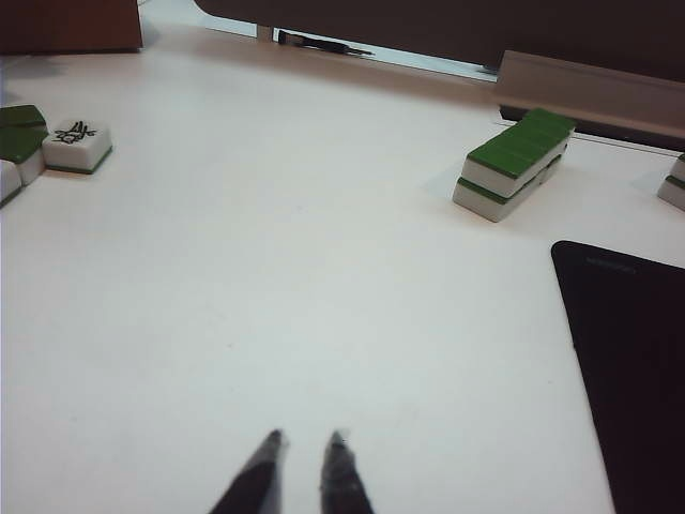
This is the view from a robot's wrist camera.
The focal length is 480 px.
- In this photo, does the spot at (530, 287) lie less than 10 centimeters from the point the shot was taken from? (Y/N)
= N
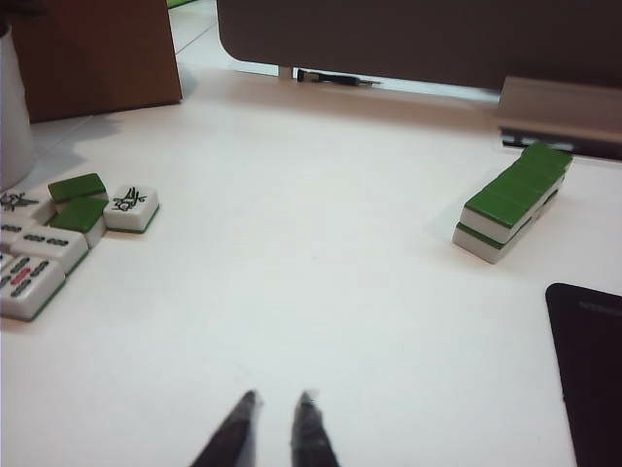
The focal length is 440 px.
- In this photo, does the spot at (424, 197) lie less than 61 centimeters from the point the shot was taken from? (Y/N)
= Y
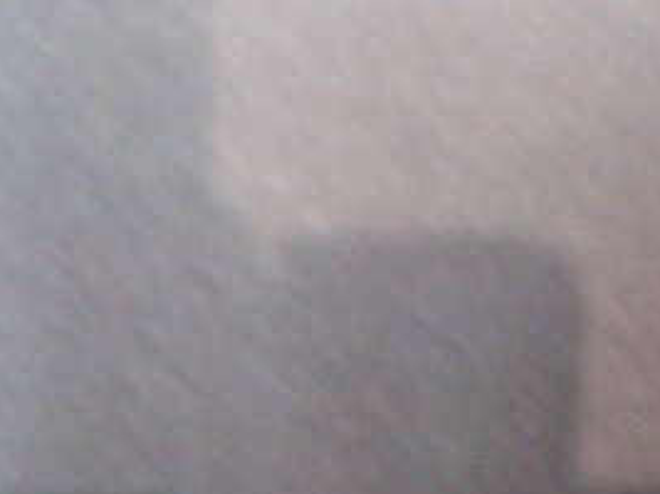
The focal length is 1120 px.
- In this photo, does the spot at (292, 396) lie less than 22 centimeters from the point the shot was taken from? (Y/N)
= Y
